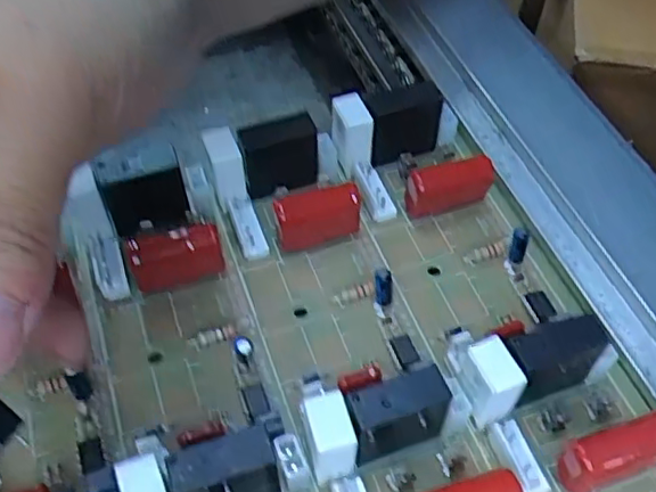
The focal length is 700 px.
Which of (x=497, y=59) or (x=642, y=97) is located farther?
(x=642, y=97)

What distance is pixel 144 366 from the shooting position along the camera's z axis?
0.201 metres

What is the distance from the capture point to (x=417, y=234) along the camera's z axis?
230 mm

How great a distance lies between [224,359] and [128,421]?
31mm

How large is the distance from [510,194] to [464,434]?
85mm

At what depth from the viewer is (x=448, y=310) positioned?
212 millimetres

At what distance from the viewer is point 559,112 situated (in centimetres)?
24.5

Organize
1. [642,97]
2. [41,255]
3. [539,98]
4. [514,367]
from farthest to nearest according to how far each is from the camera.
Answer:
1. [642,97]
2. [539,98]
3. [514,367]
4. [41,255]

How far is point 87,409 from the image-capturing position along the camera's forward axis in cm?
19.2

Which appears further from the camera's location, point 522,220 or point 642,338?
point 522,220

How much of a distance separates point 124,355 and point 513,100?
0.158 meters

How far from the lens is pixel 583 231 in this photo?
0.714 ft

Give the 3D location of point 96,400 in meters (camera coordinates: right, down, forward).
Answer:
(-0.064, 0.043, 0.193)

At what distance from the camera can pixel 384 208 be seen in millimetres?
230

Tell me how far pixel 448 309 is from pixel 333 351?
3.8 centimetres

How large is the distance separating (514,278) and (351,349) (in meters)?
0.057

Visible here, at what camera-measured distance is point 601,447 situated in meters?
0.170

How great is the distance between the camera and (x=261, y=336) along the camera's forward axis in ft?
0.679

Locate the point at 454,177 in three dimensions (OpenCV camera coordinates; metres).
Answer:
(0.040, -0.022, 0.221)

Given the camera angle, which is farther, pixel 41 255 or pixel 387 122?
pixel 387 122

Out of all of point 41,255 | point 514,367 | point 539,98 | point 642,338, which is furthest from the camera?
point 539,98

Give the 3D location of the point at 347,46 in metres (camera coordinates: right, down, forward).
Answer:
(0.010, -0.097, 0.337)

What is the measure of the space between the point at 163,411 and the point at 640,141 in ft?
2.438
